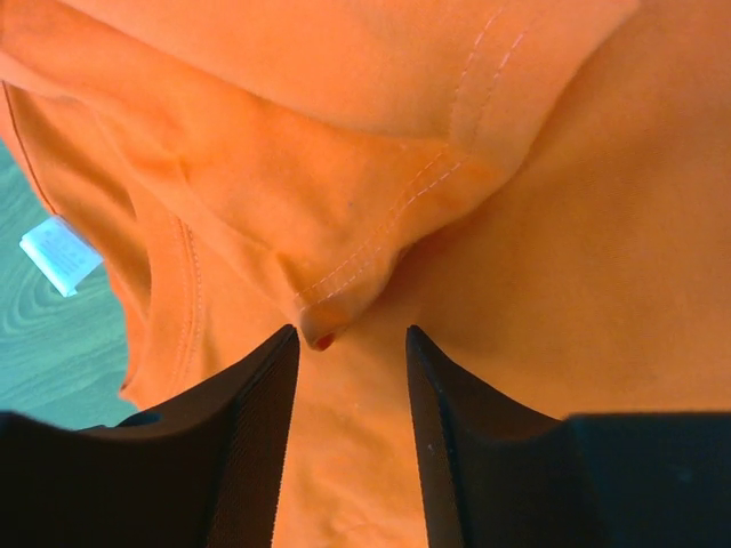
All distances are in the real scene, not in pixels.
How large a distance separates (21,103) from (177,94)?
0.289 feet

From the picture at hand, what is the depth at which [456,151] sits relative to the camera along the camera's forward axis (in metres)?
0.119

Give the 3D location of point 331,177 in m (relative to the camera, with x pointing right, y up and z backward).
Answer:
(-0.012, 0.032, -0.141)

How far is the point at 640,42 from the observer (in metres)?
0.098

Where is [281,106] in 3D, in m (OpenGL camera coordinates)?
(-0.027, 0.054, -0.138)

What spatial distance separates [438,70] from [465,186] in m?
0.031

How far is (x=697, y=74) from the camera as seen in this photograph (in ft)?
0.316

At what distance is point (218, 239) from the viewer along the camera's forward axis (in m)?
0.170

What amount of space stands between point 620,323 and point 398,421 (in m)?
0.088

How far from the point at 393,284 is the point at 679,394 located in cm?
8.8

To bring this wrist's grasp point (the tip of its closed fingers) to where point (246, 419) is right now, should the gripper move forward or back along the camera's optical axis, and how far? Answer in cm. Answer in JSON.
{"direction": "back", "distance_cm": 4.7}

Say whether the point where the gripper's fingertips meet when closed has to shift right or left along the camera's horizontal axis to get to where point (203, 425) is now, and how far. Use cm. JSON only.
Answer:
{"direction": "left", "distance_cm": 2.3}

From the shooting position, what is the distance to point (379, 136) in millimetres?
127

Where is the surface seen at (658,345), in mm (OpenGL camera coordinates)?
(79, -18, -121)

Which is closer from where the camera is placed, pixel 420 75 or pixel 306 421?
pixel 420 75

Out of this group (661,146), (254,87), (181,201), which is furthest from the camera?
(181,201)

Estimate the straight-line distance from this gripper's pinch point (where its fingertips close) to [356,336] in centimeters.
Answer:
1.6

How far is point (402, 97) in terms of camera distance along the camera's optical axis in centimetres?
11.3

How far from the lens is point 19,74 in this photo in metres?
0.157

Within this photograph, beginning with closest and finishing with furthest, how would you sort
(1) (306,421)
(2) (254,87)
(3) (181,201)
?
(2) (254,87) → (3) (181,201) → (1) (306,421)

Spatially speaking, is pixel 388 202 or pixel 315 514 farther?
pixel 315 514

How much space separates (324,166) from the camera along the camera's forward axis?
141 millimetres

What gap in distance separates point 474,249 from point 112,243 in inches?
5.98

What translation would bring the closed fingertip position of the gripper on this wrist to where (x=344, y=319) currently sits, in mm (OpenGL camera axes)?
(-3, 3, -8)

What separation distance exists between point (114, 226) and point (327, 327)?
0.106 metres

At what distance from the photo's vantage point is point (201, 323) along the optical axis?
19.6 cm

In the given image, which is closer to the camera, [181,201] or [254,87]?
[254,87]
